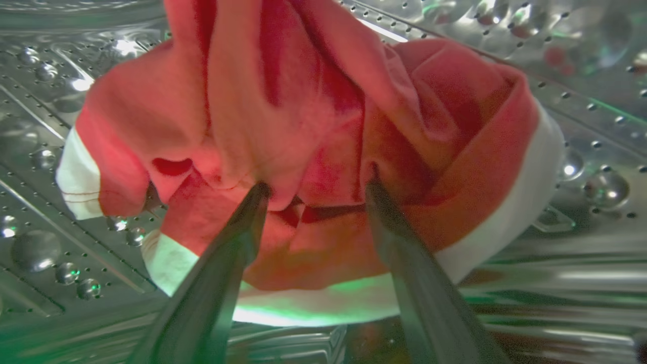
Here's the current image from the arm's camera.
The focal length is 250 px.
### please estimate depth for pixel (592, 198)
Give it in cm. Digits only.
17.4

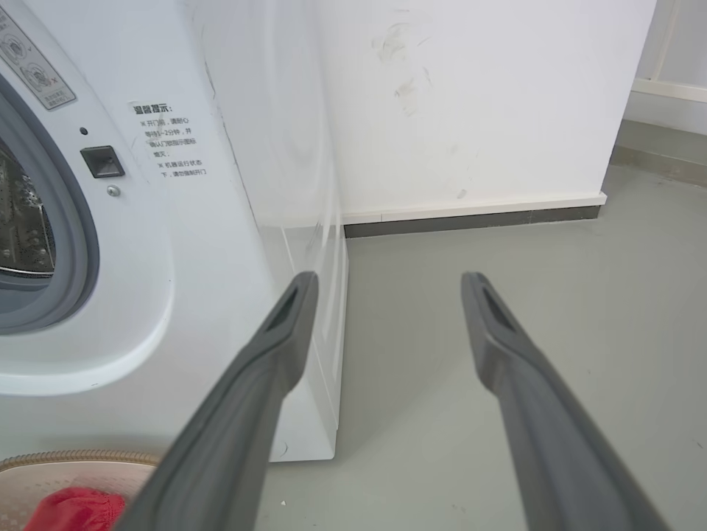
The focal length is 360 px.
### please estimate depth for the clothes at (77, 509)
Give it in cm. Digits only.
43.8

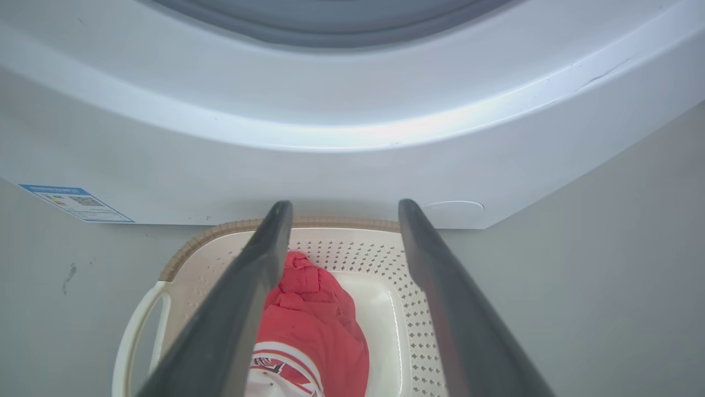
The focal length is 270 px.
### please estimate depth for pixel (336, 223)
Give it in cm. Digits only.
29.0

